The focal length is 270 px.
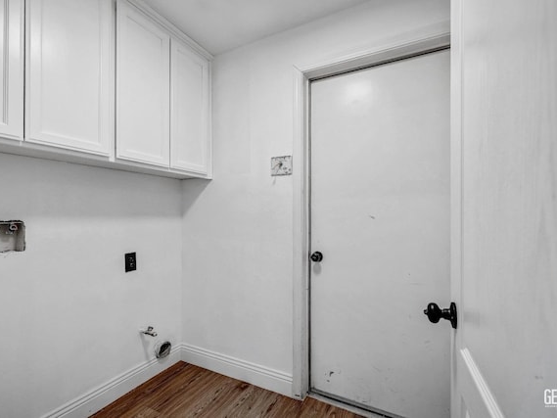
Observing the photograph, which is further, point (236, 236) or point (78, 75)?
point (236, 236)

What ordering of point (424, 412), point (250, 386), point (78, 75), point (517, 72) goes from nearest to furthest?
point (517, 72) → point (78, 75) → point (424, 412) → point (250, 386)

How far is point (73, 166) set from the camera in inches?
58.6

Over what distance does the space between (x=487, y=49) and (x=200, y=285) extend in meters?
2.07

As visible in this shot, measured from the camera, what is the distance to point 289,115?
5.82 feet

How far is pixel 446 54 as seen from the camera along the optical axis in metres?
1.44

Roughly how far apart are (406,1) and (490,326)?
1.67 m

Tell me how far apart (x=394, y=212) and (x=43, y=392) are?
2.09 m

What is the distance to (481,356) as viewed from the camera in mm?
554

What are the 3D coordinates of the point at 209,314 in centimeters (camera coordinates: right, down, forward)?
(-53, 81, 205)

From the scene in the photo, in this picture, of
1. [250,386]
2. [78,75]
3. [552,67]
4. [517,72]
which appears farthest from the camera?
[250,386]

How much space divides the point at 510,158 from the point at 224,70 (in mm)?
2025

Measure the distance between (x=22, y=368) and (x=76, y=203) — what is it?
33.4 inches

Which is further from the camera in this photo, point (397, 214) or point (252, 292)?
point (252, 292)

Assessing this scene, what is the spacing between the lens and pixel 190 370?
6.58ft

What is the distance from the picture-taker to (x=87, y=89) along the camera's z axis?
1.27 metres

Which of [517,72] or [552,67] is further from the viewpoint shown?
[517,72]

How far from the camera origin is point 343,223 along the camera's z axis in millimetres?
1692

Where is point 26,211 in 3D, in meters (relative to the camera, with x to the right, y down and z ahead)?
(-1.25, 0.02, 1.30)

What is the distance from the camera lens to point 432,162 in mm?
1467

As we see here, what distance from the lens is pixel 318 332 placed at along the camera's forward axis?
177 cm

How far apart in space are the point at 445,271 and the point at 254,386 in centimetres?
142

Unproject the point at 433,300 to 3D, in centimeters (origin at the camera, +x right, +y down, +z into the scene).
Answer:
(82, 48, 146)
